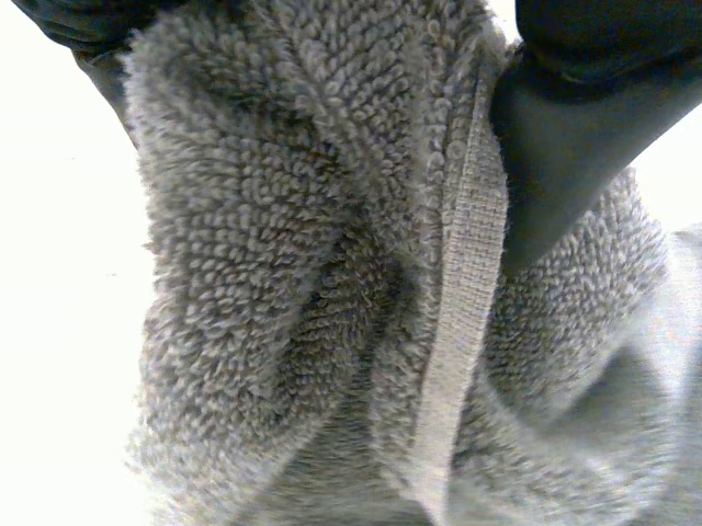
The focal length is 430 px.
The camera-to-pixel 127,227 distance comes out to 61.3 centimeters.
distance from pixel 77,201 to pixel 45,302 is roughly 14.6 centimeters
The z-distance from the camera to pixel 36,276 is 57.2 centimeters.
